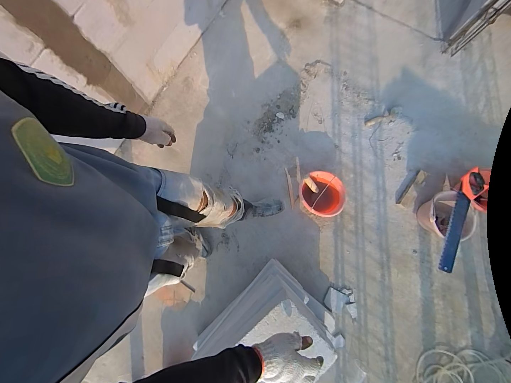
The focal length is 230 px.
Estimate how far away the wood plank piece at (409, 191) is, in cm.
138.0
